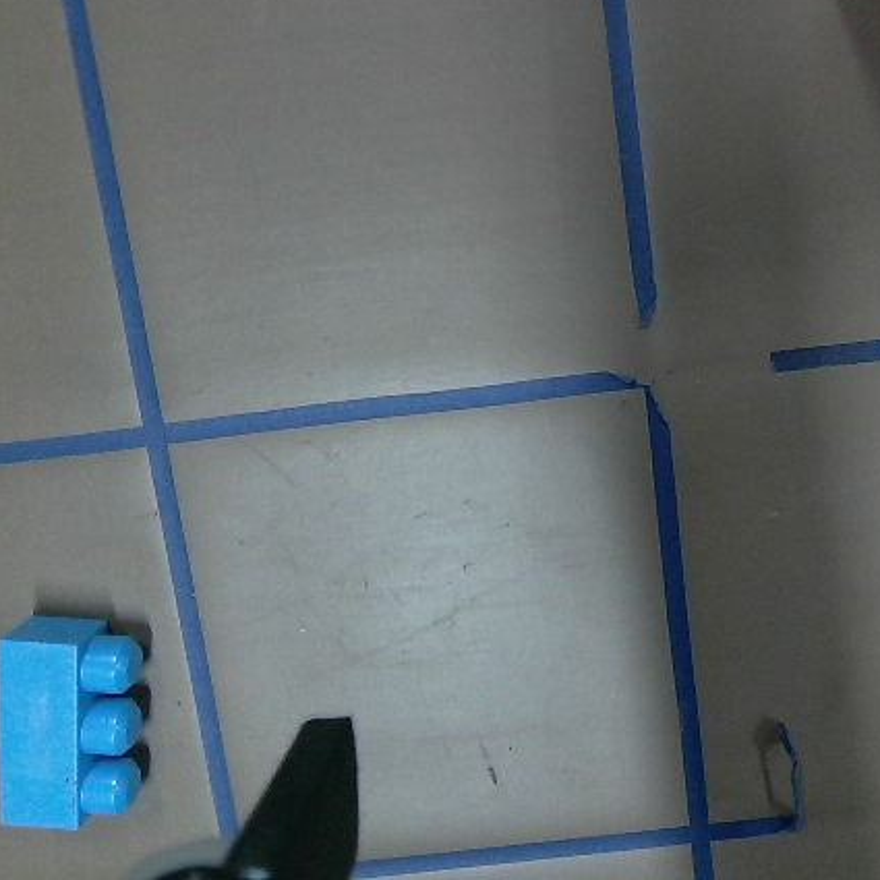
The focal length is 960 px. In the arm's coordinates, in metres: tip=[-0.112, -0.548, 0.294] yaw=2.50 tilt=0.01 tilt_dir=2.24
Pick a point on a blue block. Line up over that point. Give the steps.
Blue block: pixel (69, 721)
Spot straight below the gripper: (607, 434)
Offset right in the picture ≈ -0.255 m
Offset up in the picture ≈ -0.126 m
Picture right, in the arm's axes = (cos(yaw), sin(yaw)) = (cos(2.50), sin(2.50)) = (-0.801, 0.598)
Picture up, in the arm's axes = (-sin(yaw), cos(yaw)) = (-0.598, -0.801)
Move = offset right × picture right + offset up × picture up = -0.255 × (-0.801, 0.598) + (-0.126) × (-0.598, -0.801) = (0.280, -0.052) m
Target = tip + move = (-0.112, -0.548) + (0.280, -0.052) = (0.168, -0.600) m
Length of the move = √(0.280² + (-0.052)²) = 0.285 m
Lined up already (within 0.02 m)? 0.285 ≥ 0.02, so no
